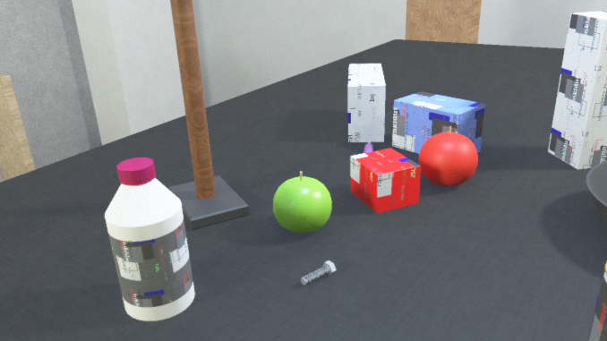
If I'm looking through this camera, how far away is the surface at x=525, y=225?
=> 23 inches
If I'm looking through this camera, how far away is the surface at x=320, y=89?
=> 47 inches
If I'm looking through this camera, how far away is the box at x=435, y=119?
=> 30 inches
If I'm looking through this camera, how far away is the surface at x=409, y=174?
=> 25 inches
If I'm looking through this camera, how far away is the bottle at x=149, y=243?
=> 17 inches
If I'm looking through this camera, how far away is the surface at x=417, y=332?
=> 17 inches
